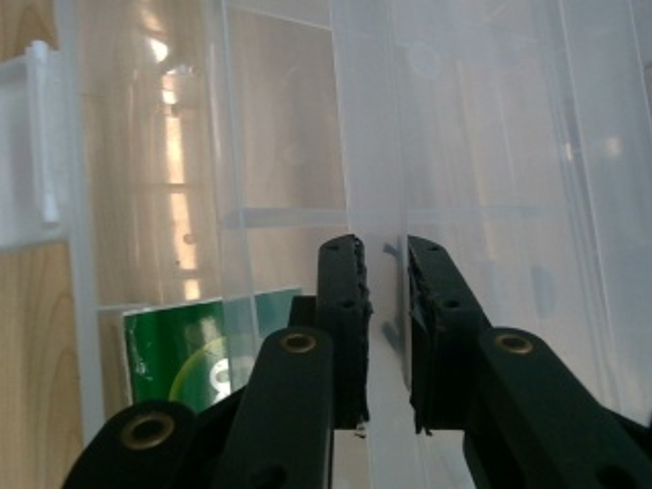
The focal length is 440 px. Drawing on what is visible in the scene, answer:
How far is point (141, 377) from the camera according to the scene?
164mm

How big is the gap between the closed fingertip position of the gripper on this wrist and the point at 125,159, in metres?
0.19

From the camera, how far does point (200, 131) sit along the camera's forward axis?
273mm

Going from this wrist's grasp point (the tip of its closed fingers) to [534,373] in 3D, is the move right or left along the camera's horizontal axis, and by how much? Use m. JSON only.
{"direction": "right", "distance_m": 0.018}

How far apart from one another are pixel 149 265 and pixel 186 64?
5.01 inches

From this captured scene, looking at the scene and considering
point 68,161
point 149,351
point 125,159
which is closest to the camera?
point 68,161

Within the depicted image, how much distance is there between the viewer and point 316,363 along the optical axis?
67 mm

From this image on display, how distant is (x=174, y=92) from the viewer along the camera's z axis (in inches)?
10.59

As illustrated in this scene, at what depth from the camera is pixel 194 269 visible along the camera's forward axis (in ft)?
0.84

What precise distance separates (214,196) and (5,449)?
6.23 inches

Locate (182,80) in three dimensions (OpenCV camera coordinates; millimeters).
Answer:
(-88, -101, 273)

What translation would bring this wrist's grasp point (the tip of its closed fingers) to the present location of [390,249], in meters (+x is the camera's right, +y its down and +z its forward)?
(0.004, -0.005, 0.001)

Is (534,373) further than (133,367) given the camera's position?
No

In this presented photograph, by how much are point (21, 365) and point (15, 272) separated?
1.76 inches

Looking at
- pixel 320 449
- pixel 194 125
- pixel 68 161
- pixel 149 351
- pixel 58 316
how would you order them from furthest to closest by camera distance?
pixel 194 125 > pixel 58 316 > pixel 149 351 > pixel 68 161 > pixel 320 449

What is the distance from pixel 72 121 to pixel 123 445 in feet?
0.42

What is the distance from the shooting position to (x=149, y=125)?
0.26 metres

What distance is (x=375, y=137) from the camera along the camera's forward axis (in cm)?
12.2

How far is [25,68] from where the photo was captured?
0.16m

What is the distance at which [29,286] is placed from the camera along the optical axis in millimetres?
218

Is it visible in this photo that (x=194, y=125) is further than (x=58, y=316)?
Yes

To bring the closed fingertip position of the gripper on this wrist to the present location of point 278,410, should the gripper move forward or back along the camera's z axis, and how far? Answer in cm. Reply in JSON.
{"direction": "back", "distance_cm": 5.4}

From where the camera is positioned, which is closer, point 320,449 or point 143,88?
point 320,449

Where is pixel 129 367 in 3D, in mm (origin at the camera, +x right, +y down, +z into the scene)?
(-72, 45, 163)

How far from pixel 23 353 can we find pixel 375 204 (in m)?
0.19

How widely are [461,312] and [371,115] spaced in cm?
6.9

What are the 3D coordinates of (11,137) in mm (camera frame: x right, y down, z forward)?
(-119, -40, 170)
